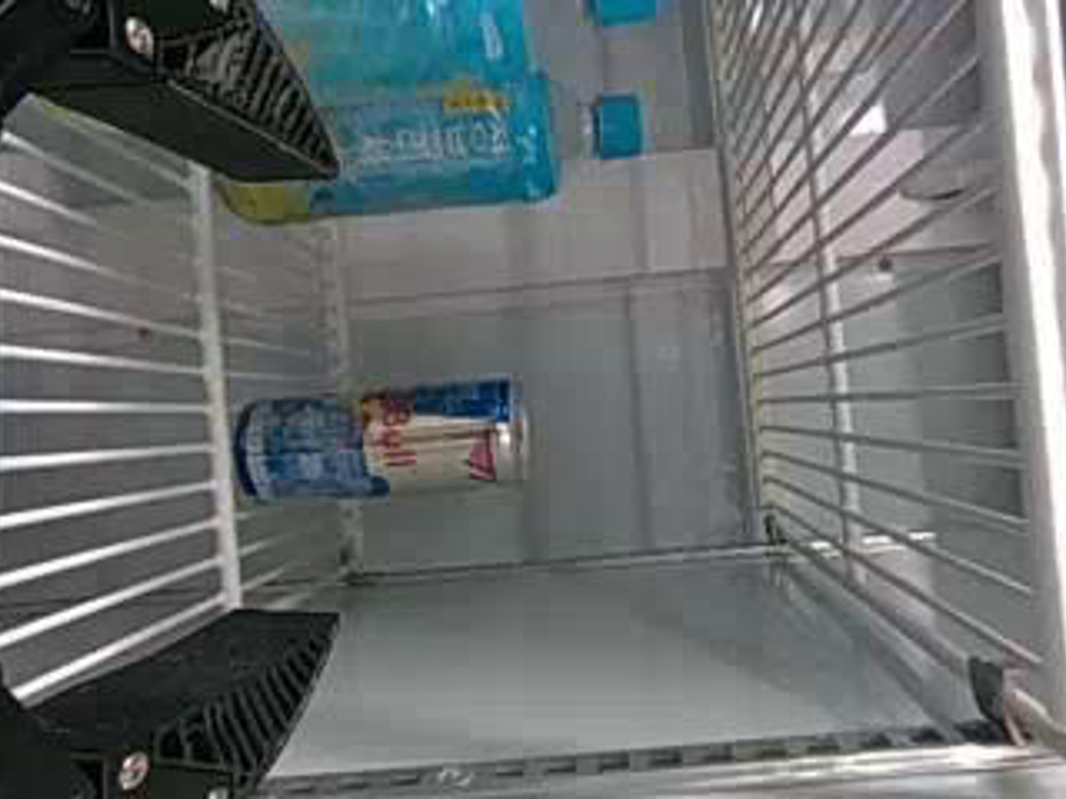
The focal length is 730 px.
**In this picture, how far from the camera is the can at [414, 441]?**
From the lens, the can at [414, 441] is about 32.9 centimeters away.

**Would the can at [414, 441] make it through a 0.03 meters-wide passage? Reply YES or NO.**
NO

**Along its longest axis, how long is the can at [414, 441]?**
The span of the can at [414, 441] along its longest direction is 13.3 centimeters.

